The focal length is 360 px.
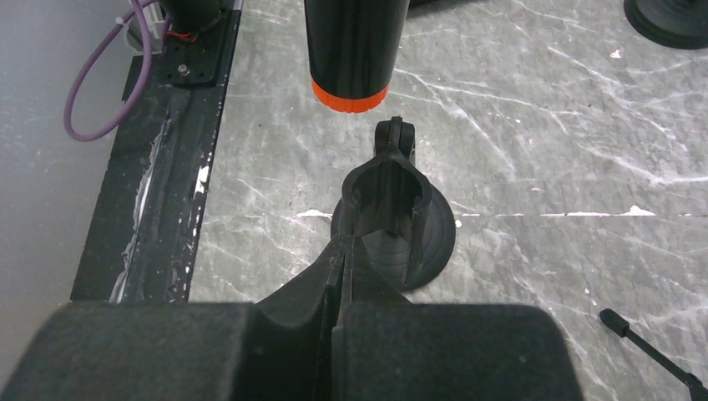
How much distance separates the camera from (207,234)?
36.3cm

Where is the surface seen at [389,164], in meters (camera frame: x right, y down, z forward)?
(0.012, -0.015, 0.156)

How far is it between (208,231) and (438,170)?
23.9cm

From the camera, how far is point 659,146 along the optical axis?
34.7cm

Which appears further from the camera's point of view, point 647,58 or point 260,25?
point 260,25

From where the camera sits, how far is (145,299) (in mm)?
345

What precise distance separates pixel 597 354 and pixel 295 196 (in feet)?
0.984

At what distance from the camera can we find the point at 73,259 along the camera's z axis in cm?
36.3

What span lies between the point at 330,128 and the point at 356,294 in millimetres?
323

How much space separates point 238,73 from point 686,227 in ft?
1.584

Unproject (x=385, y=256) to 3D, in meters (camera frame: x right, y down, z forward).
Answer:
(0.022, 0.051, 0.322)

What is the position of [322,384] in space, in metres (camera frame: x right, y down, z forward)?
(-0.007, 0.032, 0.063)

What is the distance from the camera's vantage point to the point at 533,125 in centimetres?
36.8

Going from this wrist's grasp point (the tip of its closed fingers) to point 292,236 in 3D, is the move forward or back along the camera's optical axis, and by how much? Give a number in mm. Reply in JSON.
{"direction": "forward", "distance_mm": 204}

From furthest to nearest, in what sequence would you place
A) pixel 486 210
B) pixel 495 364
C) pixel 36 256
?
pixel 36 256
pixel 486 210
pixel 495 364

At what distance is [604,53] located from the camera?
388mm

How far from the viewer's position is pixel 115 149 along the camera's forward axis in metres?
0.403

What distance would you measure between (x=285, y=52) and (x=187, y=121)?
14.1cm

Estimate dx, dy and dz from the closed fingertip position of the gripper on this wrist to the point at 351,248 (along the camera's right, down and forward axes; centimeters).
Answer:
(0.3, -0.2, -2.6)

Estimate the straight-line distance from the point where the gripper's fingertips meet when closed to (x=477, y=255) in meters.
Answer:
0.215

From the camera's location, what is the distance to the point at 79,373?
3.0cm

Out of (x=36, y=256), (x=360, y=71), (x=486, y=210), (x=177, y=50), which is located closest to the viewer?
(x=360, y=71)

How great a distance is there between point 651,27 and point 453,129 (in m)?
0.242

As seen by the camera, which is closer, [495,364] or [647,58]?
[495,364]

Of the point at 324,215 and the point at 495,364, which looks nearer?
the point at 495,364

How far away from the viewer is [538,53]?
397 mm

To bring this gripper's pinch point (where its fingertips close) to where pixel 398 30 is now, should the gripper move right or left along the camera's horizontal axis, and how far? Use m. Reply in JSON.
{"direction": "right", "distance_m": 0.018}
